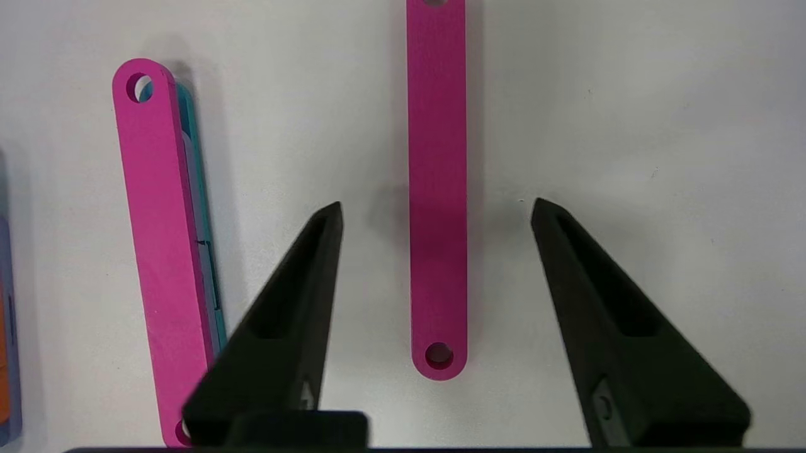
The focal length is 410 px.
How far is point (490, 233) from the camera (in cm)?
13.2
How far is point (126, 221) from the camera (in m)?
0.14
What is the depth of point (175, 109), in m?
0.13
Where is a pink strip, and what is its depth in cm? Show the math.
Pixel: (437, 89)
Edges: (409, 190), (466, 189)
Size in pixels = sqrt((466 - 409)^2 + (190 - 189)^2) = 57 px
Physical size ≈ 1.7 cm
Depth = focal length * physical size / size in pixels = 410 * 1.7 / 57 = 12.2 cm
